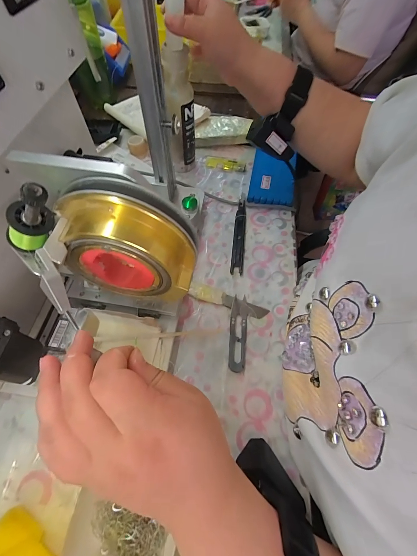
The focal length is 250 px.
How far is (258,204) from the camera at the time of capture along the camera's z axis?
0.442 meters

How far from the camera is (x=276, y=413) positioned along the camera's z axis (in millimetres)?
291

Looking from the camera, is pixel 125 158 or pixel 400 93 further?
pixel 125 158

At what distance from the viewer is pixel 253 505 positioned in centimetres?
17.0

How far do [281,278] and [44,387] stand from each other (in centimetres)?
31.5

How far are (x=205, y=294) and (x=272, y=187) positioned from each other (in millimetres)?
247

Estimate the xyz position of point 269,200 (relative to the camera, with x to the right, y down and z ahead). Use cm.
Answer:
(10.7, -13.7, 44.9)

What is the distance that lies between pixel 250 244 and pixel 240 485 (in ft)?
1.005

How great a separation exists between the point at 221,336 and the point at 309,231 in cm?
94.7

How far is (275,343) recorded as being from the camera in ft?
1.084

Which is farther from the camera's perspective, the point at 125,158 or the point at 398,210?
the point at 125,158

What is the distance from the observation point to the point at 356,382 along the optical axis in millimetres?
186

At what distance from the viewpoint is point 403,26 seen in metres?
0.669

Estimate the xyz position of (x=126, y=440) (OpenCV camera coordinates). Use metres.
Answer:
(-0.043, 0.086, 0.133)

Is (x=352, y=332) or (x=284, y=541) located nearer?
(x=284, y=541)

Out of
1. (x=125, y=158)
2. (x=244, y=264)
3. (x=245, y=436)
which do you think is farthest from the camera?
(x=125, y=158)

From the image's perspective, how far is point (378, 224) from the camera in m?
0.215

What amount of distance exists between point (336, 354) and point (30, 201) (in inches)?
9.97

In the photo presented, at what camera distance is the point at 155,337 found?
0.981ft

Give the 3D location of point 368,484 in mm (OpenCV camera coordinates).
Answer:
(105, 136, 166)

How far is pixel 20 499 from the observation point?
0.812 ft

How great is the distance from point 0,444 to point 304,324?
14.32 inches

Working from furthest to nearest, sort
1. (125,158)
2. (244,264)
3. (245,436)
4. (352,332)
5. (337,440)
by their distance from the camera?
(125,158) → (244,264) → (245,436) → (352,332) → (337,440)
